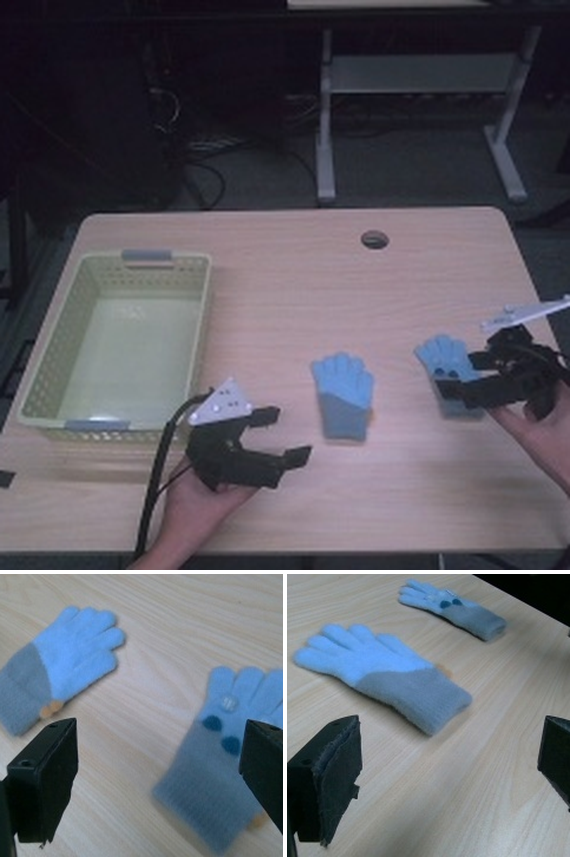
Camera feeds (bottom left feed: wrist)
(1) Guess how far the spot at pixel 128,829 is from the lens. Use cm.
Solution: 17
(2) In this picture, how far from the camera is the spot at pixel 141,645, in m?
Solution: 0.23
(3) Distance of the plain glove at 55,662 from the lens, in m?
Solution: 0.22
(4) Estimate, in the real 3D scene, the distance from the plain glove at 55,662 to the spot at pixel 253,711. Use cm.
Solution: 16
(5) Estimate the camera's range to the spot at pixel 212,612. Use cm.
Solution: 23
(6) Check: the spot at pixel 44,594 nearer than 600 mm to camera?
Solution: Yes.
